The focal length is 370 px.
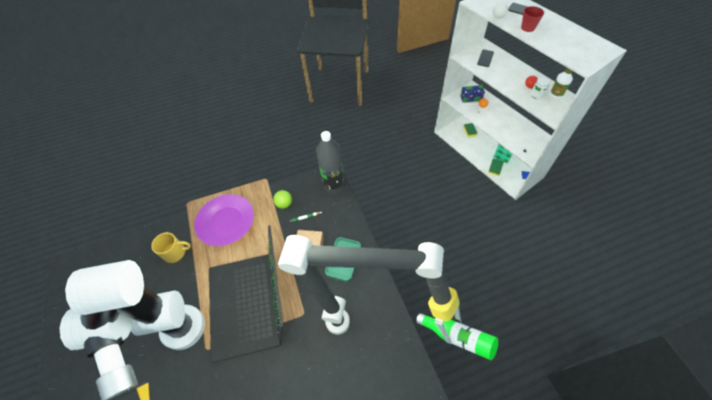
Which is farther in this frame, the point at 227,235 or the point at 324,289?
the point at 227,235

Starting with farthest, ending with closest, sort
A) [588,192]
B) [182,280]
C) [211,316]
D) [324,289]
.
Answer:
[588,192], [182,280], [211,316], [324,289]

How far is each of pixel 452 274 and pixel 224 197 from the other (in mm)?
1293

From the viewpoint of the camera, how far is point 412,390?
3.720 feet

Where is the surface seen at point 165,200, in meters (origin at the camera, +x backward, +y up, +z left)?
(-2.455, -0.003, 1.248)

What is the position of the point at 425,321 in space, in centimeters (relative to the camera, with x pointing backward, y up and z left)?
(-111.7, -36.3, -20.8)

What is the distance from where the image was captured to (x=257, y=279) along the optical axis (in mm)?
1334

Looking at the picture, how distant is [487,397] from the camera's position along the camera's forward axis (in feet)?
5.802

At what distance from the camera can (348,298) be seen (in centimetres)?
129.4

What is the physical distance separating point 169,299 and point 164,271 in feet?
1.142

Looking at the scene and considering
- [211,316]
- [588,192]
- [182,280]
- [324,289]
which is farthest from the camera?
[588,192]

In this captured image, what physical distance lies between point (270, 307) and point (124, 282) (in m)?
0.503

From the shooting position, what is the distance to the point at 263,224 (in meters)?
1.467

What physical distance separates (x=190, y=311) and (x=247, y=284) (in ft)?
0.657

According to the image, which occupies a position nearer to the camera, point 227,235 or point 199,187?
point 227,235

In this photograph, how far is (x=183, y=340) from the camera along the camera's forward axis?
1209 mm

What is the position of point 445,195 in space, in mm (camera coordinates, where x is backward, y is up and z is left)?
(-2381, 27, -567)

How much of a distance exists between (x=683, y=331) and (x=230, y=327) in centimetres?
137.5

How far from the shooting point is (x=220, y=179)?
2.527 m

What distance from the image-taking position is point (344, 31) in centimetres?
259.1

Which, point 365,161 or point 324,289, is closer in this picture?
point 324,289

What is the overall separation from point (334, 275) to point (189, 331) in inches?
19.95

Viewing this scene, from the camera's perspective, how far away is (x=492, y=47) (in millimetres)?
2159
